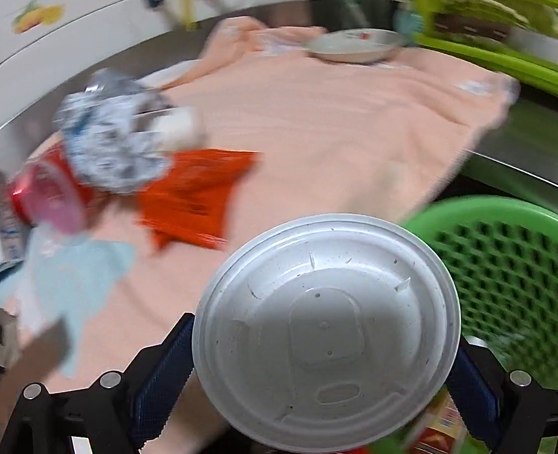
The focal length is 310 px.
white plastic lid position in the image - (326, 330)
